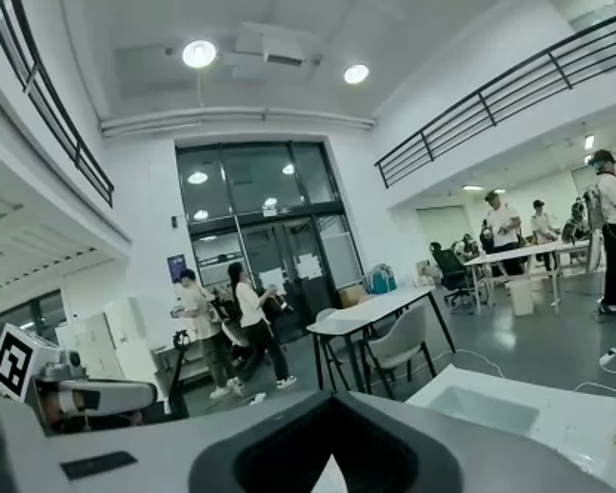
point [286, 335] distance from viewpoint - 423 centimeters.
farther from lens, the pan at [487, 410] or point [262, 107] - Point [262, 107].
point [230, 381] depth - 258 centimeters.
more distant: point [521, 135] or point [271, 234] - Point [271, 234].
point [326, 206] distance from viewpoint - 545 centimeters.
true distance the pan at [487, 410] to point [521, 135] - 456 centimeters.
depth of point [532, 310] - 178 centimeters.
